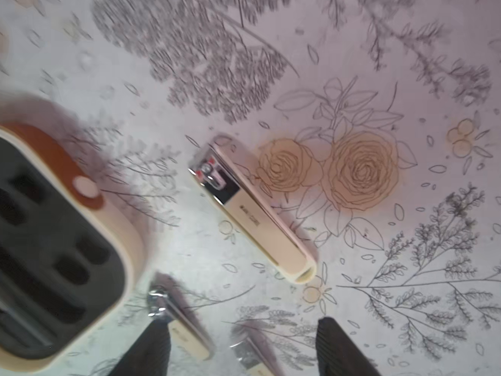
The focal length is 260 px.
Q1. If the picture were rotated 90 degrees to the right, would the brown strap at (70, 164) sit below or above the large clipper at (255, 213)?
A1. above

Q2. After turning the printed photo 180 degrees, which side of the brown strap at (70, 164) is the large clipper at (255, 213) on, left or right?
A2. left

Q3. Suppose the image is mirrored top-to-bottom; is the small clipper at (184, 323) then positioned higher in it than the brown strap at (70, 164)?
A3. yes

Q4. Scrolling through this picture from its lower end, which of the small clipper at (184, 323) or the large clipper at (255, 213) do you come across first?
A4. the small clipper

